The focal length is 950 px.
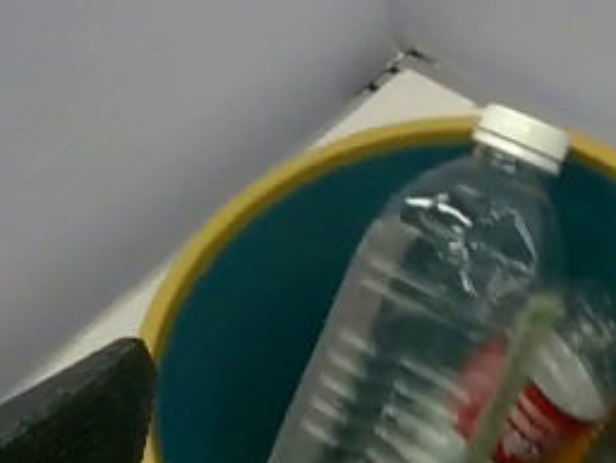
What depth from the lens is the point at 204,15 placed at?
75.8 centimetres

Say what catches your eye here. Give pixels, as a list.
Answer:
- clear bottle (396, 373)

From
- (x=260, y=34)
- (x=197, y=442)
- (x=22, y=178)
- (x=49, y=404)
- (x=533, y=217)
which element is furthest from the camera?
(x=260, y=34)

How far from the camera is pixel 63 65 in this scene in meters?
0.696

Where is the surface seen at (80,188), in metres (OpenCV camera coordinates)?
(-0.174, -0.034, 0.761)

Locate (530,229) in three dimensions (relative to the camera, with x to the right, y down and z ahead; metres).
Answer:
(0.089, -0.001, 0.371)

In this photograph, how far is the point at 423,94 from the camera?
2.864ft

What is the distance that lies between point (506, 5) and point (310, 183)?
1.306 ft

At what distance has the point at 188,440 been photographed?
16.09 inches

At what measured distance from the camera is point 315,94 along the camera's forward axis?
0.891 m

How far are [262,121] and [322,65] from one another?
0.079m

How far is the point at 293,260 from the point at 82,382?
32.9 centimetres

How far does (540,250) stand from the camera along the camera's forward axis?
372mm

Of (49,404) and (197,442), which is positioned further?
(197,442)

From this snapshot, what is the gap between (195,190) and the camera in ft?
2.779

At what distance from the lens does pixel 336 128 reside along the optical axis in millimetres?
873

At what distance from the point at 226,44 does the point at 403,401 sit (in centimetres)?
47.5
